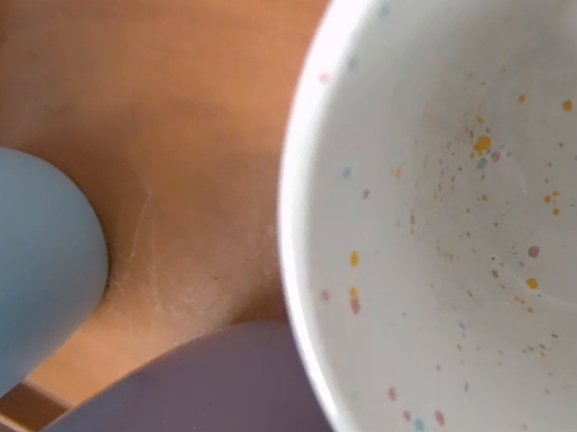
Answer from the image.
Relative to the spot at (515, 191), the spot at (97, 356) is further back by ten centimetres.
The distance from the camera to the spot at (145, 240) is twenty centimetres.
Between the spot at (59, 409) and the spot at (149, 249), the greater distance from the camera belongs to the spot at (59, 409).
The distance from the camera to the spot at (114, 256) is twenty-one centimetres.
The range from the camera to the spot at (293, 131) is six centimetres.
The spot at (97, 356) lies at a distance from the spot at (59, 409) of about three centimetres.
